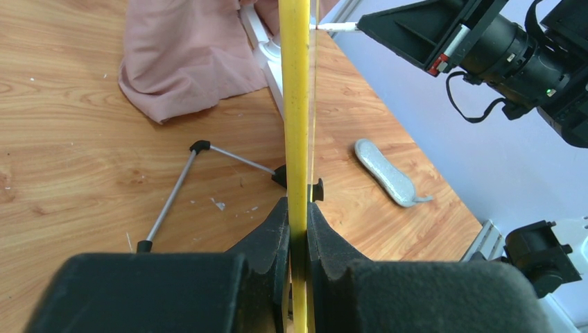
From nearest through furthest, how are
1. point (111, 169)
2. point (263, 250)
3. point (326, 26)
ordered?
1. point (263, 250)
2. point (111, 169)
3. point (326, 26)

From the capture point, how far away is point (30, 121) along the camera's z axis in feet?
0.828

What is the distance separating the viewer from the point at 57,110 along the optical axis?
27.2cm

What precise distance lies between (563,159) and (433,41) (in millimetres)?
579

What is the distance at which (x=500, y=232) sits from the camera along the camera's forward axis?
0.739 m

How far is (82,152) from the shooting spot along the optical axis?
0.863 ft

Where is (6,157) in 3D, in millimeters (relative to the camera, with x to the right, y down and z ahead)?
(-224, -9, 226)

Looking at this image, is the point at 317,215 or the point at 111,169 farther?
the point at 111,169

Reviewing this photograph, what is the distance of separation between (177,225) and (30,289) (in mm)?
107

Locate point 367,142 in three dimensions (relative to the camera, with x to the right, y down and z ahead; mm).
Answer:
(129, -52, 569)

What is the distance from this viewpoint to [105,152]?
10.83 inches

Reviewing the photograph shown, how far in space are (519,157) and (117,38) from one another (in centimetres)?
82.4

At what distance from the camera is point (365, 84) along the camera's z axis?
835mm

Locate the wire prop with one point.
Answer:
(170, 196)

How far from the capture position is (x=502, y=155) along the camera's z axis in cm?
71.7

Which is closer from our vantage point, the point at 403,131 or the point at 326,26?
the point at 326,26

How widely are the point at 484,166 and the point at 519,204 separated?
116mm

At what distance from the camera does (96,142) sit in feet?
0.902
